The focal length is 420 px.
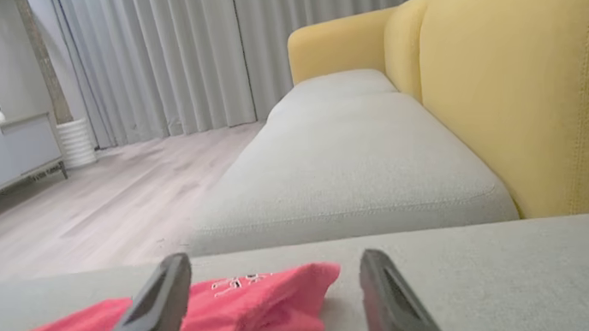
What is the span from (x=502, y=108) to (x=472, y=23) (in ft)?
0.84

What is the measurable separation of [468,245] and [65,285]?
47.0 cm

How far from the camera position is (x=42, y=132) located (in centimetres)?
290.3

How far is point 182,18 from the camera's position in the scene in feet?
12.62

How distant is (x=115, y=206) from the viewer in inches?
84.21

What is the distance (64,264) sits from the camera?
1518 mm

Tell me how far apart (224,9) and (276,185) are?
3367 mm

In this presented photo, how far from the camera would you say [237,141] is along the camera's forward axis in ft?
10.67

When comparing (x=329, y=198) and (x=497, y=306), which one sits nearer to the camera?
(x=497, y=306)

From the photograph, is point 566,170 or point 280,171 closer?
point 566,170

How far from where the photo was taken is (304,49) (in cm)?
296.8

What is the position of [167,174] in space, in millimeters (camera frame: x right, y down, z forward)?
(-796, 58, 2611)

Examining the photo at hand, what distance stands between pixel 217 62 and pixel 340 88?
216.8cm

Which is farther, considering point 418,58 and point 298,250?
point 418,58

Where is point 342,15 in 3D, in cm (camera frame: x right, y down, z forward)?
(39.2, -122.8, 375.6)

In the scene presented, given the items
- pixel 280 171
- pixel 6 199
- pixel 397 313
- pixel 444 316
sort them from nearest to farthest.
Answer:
pixel 397 313
pixel 444 316
pixel 280 171
pixel 6 199

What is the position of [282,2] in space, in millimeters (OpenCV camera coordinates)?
(-107, -1350, 3763)

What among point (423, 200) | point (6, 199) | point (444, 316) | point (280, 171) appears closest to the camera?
point (444, 316)

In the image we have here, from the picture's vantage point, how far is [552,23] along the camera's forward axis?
58.7 centimetres

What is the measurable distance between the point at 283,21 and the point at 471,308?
146.84 inches

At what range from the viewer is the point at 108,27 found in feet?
12.85

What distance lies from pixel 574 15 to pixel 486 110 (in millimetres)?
301

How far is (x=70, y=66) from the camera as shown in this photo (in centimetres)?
401.7
